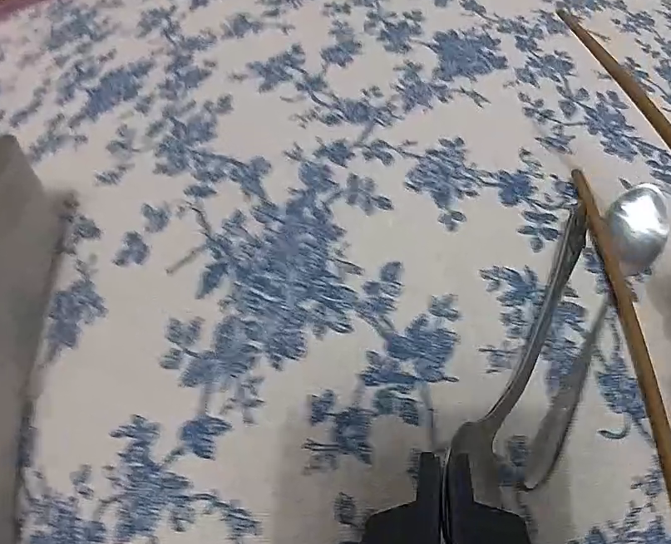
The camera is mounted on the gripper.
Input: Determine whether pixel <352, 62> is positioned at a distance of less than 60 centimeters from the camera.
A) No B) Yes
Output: B)
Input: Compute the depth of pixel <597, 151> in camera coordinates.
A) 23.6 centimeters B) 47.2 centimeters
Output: A)
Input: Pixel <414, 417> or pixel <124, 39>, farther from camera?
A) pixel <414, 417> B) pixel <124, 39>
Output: B)
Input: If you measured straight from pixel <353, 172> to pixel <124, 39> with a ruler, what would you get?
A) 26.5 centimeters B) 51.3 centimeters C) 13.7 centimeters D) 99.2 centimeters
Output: A)
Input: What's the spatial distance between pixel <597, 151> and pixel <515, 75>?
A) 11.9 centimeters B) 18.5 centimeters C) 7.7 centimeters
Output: C)
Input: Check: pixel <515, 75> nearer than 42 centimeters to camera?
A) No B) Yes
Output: B)
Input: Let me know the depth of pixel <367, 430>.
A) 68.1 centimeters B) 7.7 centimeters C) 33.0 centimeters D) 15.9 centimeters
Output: D)
